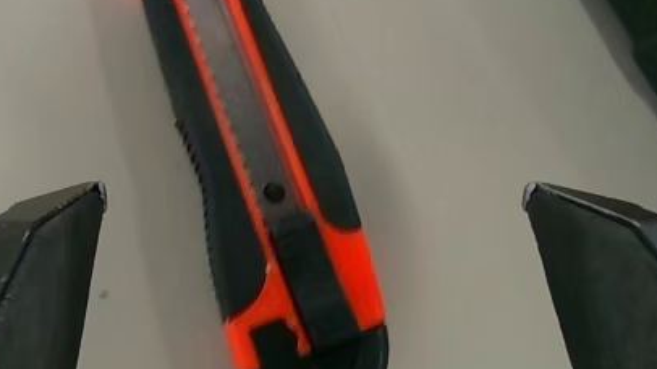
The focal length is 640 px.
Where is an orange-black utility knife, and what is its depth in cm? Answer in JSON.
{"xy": [290, 258], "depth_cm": 14.8}
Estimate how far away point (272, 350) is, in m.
0.143
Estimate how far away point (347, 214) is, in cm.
15.4
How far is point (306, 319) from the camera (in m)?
0.144
